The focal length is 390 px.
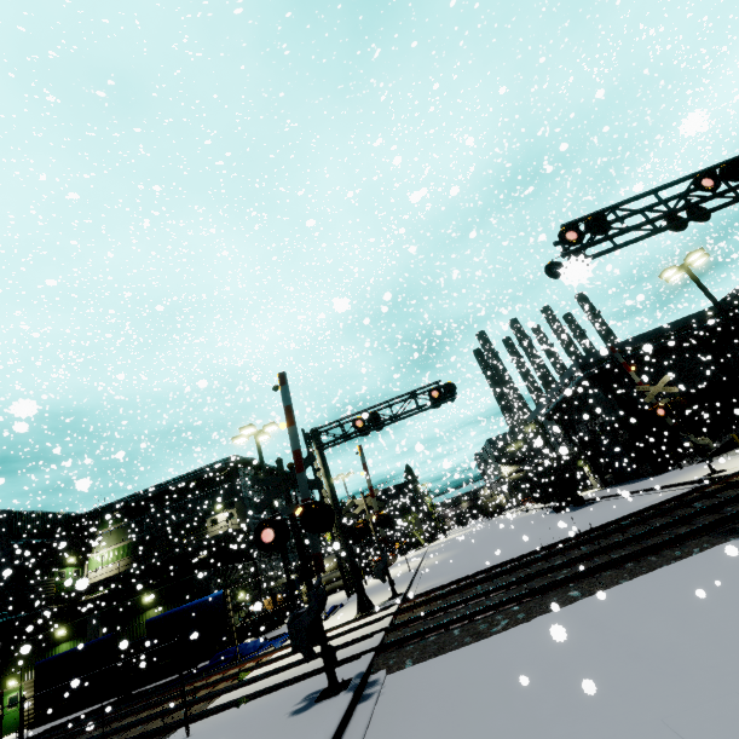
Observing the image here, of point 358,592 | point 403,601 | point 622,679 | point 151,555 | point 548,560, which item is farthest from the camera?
point 151,555

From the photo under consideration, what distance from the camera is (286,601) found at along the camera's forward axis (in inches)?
1326

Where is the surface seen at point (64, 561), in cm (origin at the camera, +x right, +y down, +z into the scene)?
(-2730, 1734, 3512)

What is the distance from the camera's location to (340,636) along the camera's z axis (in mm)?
13976

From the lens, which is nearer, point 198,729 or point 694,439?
point 198,729

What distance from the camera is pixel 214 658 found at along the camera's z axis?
63.2ft

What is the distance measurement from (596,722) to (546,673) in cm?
180

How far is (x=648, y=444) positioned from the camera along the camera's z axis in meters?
30.3

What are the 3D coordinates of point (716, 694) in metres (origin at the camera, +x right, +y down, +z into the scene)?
(3.69, 3.47, 4.05)

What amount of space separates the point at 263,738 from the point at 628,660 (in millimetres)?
6402

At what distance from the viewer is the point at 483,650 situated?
804 centimetres

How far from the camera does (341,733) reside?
6404 millimetres

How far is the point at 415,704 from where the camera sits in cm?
670

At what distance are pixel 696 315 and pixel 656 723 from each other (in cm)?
3926

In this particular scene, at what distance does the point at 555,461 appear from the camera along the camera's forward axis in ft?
150

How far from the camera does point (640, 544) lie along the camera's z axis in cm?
1123

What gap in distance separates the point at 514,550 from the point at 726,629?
17.1 meters

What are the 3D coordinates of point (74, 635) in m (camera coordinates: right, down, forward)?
(-20.43, 18.53, 27.14)

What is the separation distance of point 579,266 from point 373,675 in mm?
10370

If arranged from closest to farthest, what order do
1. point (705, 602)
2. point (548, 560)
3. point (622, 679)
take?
point (622, 679) → point (705, 602) → point (548, 560)

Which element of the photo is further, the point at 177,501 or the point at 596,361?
the point at 177,501

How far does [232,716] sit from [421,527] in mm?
66115

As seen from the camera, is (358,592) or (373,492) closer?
(358,592)
